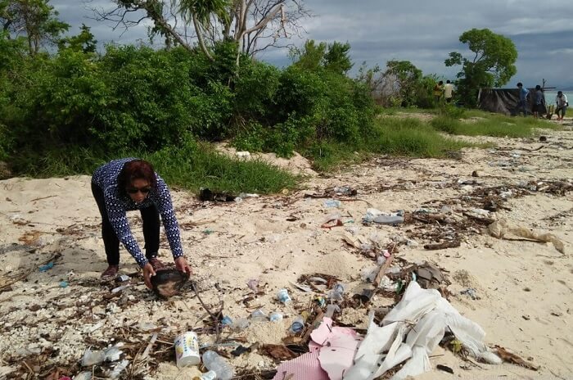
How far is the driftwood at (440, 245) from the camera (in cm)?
403.1
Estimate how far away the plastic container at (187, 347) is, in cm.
245.7
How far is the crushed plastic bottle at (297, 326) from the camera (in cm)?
279.1
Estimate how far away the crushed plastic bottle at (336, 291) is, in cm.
317.2
